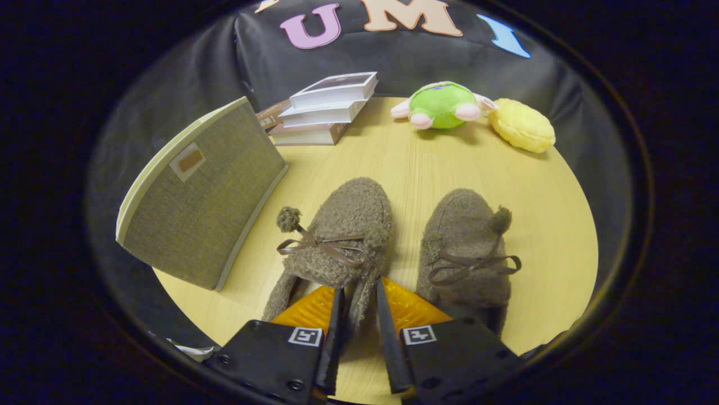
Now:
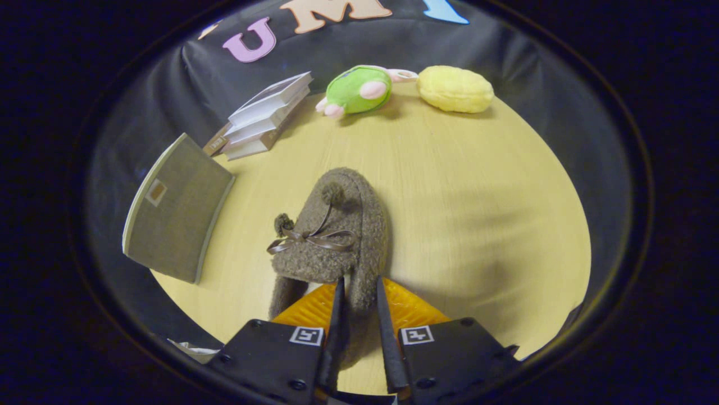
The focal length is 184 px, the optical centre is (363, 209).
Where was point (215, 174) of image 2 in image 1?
[268, 157]
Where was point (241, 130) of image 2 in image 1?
[302, 114]
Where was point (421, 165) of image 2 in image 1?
[503, 196]
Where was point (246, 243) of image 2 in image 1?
hidden
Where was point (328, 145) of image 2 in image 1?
[411, 156]
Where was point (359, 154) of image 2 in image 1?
[448, 173]
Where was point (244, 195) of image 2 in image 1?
[303, 190]
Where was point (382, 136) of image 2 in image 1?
[467, 160]
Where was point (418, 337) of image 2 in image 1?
on the gripper
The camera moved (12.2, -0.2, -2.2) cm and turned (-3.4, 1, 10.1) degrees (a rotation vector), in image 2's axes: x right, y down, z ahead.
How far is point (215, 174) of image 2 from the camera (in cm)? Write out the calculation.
Same point in image 1: (268, 157)
Lens distortion: too large to triangulate
Depth by eye ≈ 28.2 cm
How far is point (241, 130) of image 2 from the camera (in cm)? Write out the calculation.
Same point in image 1: (302, 114)
Lens distortion: too large to triangulate
Depth by eye ≈ 31.4 cm
